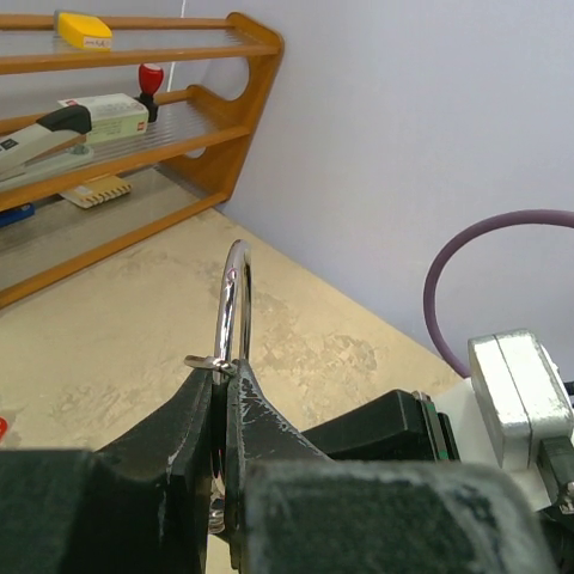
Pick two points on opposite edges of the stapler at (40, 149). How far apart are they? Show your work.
Actual size ≈ 5.4 cm
Opposite edges: (32, 125), (50, 175)
Size in pixels = √((50 − 32)² + (175 − 125)²) = 53 px
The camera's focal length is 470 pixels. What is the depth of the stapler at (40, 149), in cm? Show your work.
Depth = focal length × actual size / size in pixels = 470 × 5.4 / 53 = 47.9 cm
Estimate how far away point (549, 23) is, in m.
0.529
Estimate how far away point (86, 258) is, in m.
0.637
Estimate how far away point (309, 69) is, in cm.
70.0
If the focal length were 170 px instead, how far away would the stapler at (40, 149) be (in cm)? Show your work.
Depth = focal length × actual size / size in pixels = 170 × 5.4 / 53 = 17.3 cm
